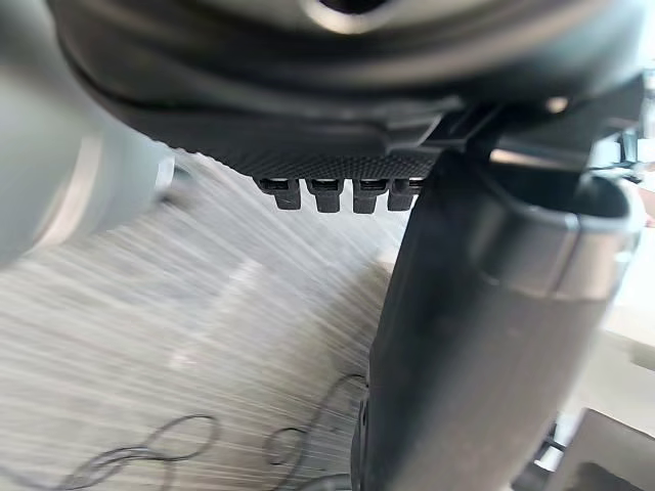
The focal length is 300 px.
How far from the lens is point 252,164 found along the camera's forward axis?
0.069 metres

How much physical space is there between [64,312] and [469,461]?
2.367ft

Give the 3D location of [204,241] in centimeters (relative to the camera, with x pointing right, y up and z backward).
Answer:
(-30.5, 4.3, -66.8)

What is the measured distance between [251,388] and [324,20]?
3.040 feet

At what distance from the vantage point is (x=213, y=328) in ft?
2.409

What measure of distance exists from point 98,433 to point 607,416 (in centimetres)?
99.5

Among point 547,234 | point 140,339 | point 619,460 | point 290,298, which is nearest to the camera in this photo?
point 547,234

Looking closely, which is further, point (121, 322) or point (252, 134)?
point (121, 322)

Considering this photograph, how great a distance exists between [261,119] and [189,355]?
31.11 inches

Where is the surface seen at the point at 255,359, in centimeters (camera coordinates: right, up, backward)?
(-23.9, -26.7, -82.8)

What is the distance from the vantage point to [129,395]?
653mm

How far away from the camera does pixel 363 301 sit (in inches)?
40.85

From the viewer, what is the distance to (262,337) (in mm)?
825

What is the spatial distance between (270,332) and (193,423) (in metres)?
0.284

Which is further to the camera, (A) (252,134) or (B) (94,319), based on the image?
(B) (94,319)

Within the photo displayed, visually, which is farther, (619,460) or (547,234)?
(619,460)

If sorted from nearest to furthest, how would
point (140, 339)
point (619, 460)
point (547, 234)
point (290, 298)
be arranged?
point (547, 234), point (619, 460), point (140, 339), point (290, 298)

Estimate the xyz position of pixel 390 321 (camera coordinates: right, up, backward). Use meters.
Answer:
(0.009, -0.012, -0.060)

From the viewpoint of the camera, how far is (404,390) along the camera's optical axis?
0.055 metres

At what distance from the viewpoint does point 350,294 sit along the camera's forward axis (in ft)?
3.253

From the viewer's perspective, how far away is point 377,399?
2.49 inches

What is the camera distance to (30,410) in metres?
0.545

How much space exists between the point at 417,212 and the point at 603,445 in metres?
0.718
